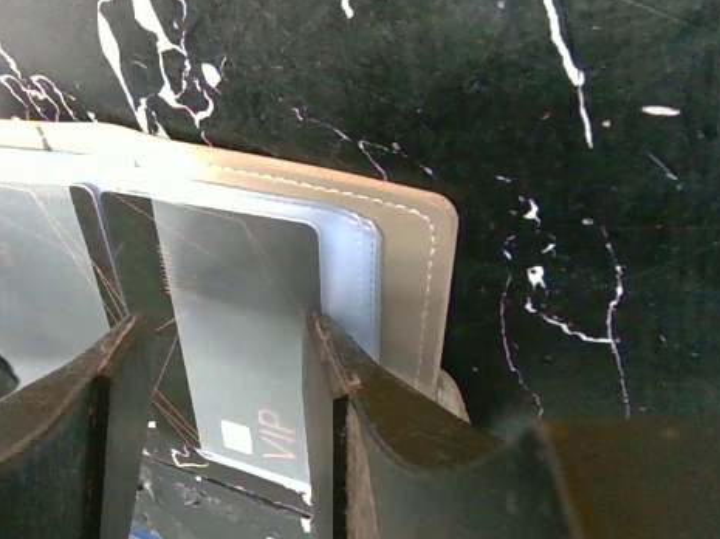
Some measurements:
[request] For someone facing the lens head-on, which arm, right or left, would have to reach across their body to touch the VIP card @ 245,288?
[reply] left
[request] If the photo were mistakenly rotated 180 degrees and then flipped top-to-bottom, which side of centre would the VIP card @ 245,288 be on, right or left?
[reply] right
